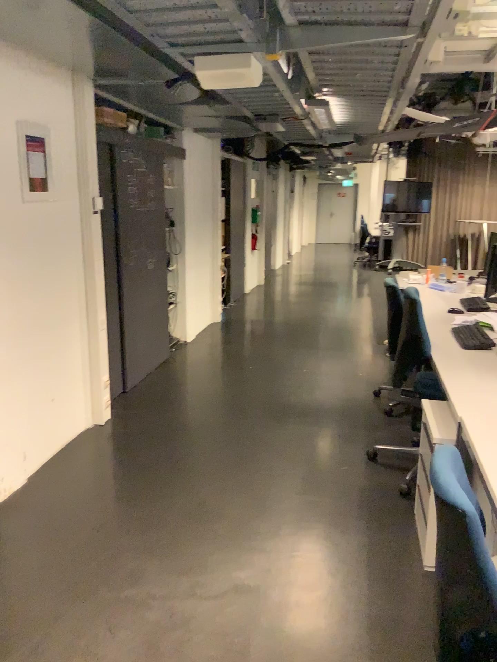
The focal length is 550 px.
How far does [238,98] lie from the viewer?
350 centimetres

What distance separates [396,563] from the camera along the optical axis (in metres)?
2.34

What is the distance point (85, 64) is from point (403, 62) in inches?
69.5

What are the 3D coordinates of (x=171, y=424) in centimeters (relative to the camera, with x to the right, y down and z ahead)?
(-53, 69, 379)

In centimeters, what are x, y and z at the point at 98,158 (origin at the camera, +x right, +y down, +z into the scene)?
(-95, -106, 352)

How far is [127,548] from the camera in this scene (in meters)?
2.43

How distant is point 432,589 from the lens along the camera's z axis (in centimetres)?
219

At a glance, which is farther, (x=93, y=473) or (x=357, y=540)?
(x=93, y=473)

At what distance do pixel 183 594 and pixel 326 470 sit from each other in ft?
4.05

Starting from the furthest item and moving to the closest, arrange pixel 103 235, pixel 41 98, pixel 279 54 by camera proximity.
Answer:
pixel 103 235 → pixel 41 98 → pixel 279 54

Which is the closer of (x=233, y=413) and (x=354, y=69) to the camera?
(x=354, y=69)

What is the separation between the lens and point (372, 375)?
4840 mm

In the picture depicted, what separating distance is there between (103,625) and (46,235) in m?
2.03

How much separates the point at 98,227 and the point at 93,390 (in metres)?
1.08

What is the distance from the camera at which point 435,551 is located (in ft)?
7.13

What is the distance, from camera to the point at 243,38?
2.14 metres

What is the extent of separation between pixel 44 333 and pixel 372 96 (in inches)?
97.6

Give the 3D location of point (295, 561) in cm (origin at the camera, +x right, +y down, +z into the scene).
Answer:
(20, 102, 235)

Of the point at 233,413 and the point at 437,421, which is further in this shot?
the point at 233,413

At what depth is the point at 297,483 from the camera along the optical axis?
3008mm

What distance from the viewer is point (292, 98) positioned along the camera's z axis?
349 centimetres

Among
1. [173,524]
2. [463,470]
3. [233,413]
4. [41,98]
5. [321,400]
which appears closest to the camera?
[463,470]

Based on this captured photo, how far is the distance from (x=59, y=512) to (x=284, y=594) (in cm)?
121
